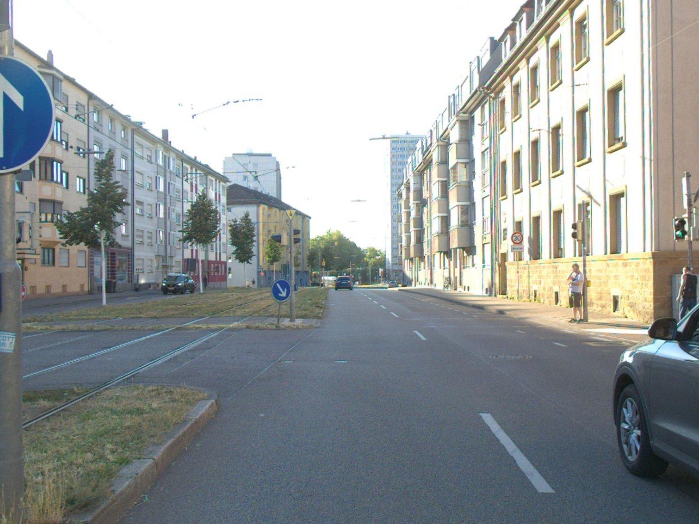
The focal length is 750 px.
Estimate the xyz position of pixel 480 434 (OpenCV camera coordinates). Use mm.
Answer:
(1246, 1560, 7089)

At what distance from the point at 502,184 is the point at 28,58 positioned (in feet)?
128

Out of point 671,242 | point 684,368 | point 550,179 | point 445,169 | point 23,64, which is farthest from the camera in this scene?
point 445,169

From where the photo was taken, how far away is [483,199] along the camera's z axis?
152ft

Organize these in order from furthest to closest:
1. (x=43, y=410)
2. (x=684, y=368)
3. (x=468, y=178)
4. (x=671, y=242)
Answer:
(x=468, y=178) → (x=671, y=242) → (x=43, y=410) → (x=684, y=368)

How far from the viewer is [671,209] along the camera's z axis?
21.8 metres

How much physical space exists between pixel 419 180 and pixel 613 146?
178ft

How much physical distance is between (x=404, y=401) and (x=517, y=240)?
2824cm

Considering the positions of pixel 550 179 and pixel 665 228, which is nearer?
pixel 665 228

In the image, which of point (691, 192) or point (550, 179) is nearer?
point (691, 192)

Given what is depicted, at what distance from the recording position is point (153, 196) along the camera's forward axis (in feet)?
262

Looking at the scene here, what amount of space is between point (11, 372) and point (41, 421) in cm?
464

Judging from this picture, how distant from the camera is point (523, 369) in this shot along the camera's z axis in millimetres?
11781

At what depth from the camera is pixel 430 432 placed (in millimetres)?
7231

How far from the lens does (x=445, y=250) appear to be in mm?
60005

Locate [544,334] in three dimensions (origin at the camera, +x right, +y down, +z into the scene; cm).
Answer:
(498, 177, 1902)

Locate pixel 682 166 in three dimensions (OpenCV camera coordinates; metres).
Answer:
(9.79, -2.67, 21.80)

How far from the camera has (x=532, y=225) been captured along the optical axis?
35248 millimetres

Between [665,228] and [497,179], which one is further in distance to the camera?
[497,179]

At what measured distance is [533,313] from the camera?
27743 millimetres

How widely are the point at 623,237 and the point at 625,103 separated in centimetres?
417

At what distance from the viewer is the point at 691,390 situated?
16.0 ft

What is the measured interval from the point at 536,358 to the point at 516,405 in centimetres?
483
